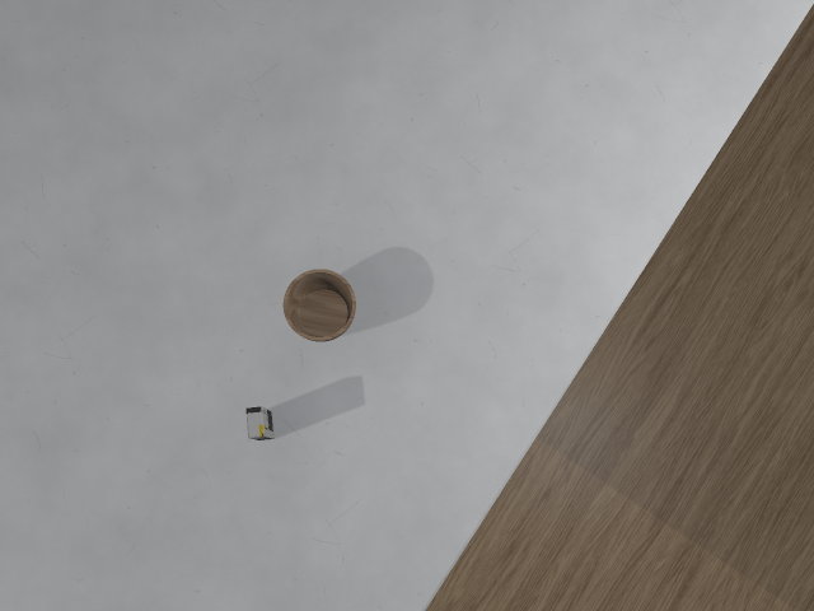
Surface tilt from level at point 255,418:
1°
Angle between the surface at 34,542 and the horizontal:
0°
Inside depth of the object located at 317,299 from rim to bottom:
1.4 in
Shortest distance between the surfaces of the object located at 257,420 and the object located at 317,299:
2.1 in
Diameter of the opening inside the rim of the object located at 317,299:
1.7 in
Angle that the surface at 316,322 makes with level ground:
0°
